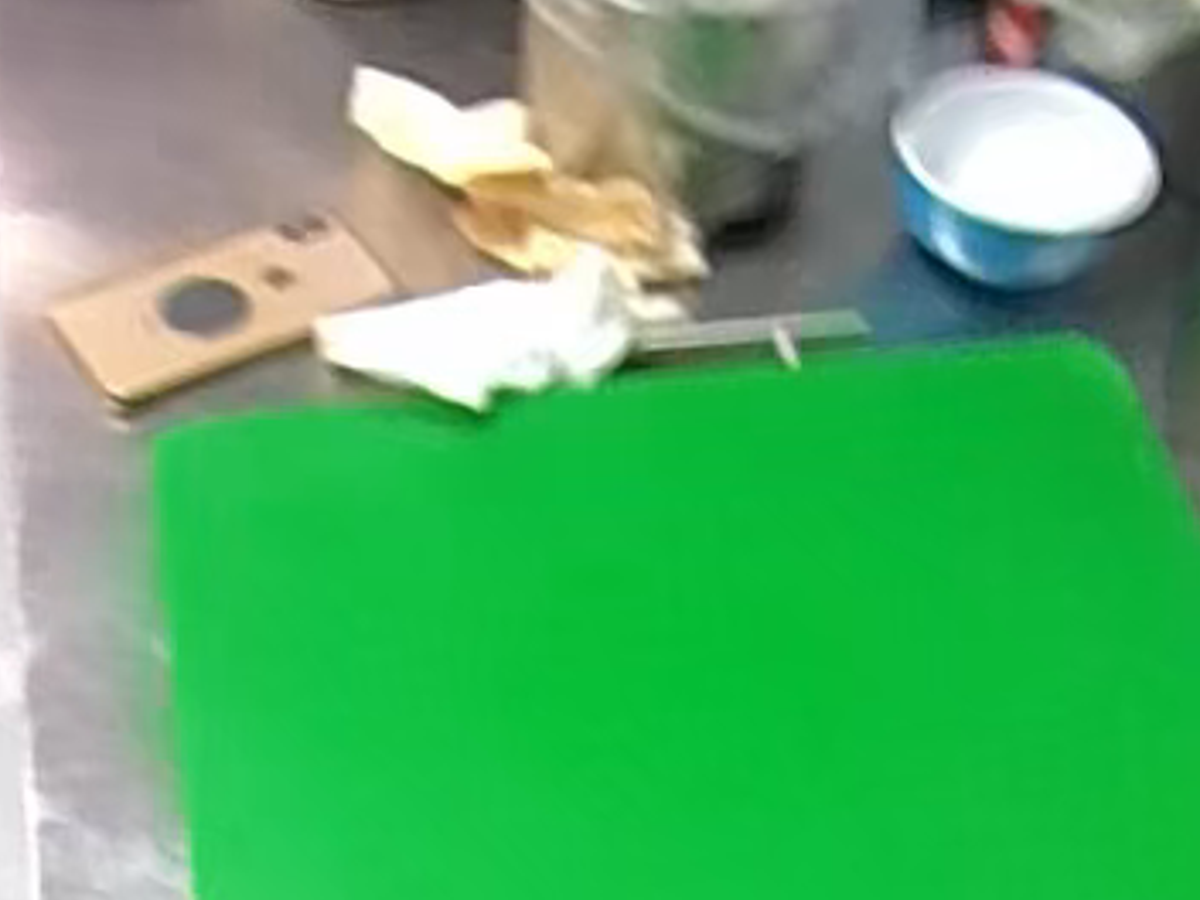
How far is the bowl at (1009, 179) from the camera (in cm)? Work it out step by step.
Opposite edges: (894, 179), (1162, 179)
True size ≈ 12.2 cm
Apparent size = 1162 - 894 = 268 px
Focal length ≈ 1990 px
Depth = focal length × true size / apparent size = 1990 × 12.2 / 268 = 90.6 cm
